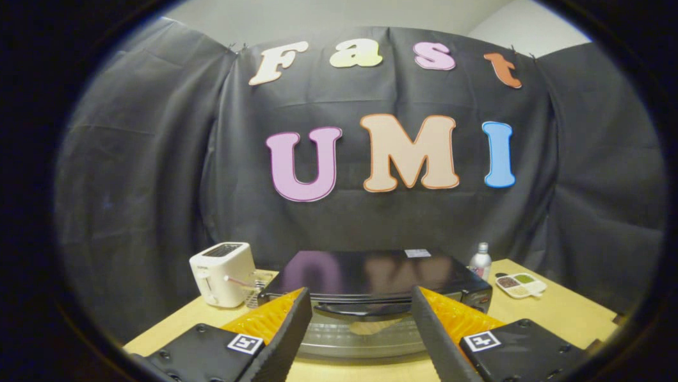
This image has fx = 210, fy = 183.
1. depth check: the spot at pixel (352, 307) vs the white pop-up toaster @ (223, 273), which is farther
the white pop-up toaster @ (223, 273)
2. does the small bottle @ (480, 260) sit closer to the lens than the black toaster oven @ (374, 270) does
no
3. Find the real distance, not the image one, between the white pop-up toaster @ (223, 273) and the small bottle @ (480, 260). In mm, please.
650 mm
4. Judge whether the spot at pixel (407, 285) lies more than 600 mm away from the camera.
no
